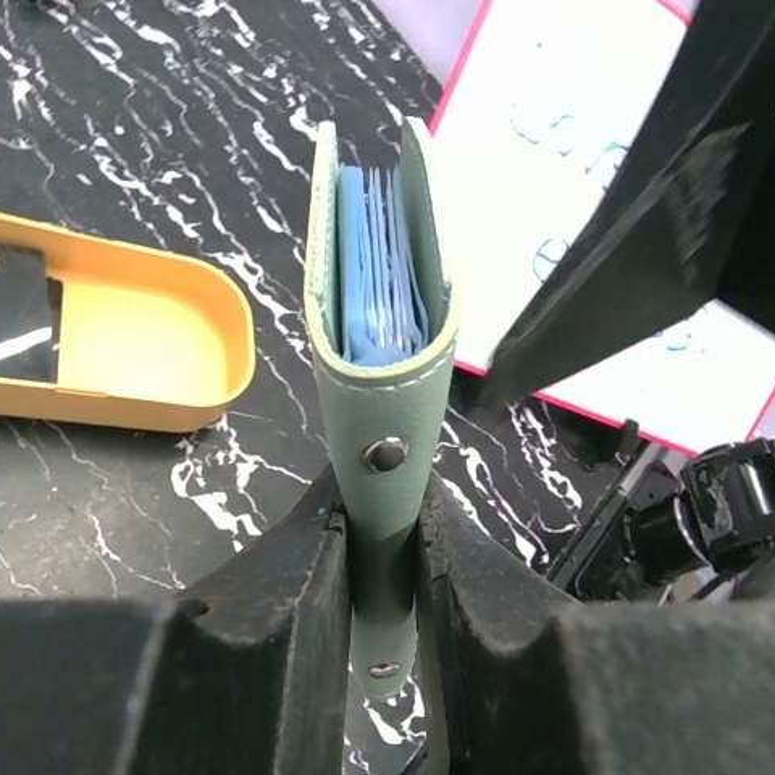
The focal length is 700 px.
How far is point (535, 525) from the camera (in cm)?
53.6
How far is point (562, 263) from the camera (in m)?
0.149
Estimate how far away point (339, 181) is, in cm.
11.9
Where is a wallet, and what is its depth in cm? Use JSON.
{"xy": [380, 294], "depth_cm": 10.2}
